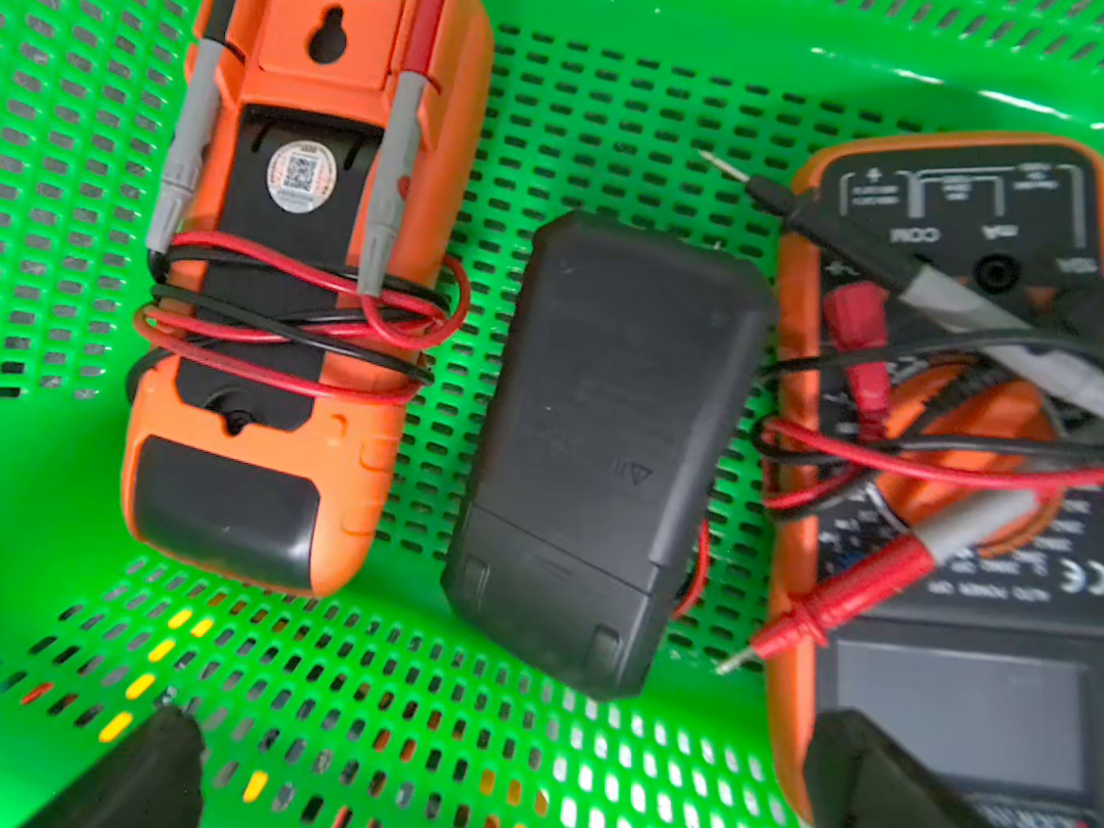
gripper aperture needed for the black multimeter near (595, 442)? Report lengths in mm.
63 mm
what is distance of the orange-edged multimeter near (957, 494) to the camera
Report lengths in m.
0.152 m
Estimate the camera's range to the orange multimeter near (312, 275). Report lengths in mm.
166 mm
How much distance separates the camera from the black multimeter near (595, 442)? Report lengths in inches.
6.6 in
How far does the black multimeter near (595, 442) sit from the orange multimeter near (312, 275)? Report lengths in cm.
8.5 cm
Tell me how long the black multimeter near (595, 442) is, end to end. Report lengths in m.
0.115 m
